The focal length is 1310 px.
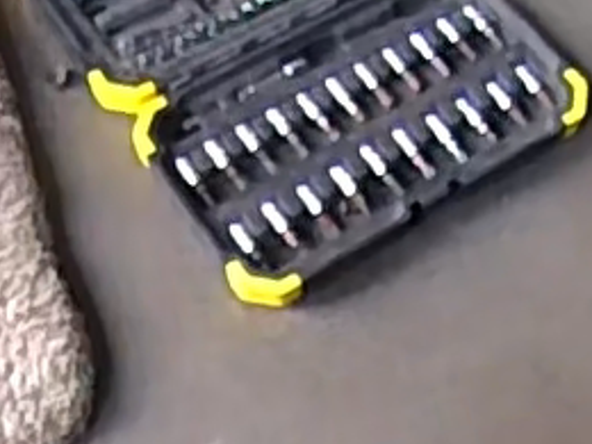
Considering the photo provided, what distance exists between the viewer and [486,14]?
2.851 feet

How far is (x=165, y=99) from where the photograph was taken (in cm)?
81.0

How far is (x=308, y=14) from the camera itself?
2.814 ft

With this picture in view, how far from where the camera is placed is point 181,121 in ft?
2.68

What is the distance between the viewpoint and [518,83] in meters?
0.84

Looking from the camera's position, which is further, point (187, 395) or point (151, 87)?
point (151, 87)

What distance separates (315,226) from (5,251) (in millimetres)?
181

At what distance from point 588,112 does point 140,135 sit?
28.4 centimetres

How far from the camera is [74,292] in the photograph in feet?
2.48

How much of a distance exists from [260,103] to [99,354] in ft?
0.62

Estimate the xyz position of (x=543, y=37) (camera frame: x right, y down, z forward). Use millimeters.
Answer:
(164, -122, 855)

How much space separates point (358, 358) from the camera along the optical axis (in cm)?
75.1

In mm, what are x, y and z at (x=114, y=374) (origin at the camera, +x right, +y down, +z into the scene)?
(-102, 86, 747)

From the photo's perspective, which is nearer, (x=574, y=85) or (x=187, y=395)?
(x=187, y=395)

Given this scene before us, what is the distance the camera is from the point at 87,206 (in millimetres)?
800

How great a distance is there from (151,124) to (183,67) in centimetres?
4.9

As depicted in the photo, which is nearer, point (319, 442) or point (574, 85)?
point (319, 442)

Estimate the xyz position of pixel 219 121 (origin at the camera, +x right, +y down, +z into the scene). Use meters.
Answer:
(-0.048, -0.063, 0.819)

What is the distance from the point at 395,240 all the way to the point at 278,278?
3.26 inches

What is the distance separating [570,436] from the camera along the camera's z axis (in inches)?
28.39

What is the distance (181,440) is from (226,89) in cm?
22.8
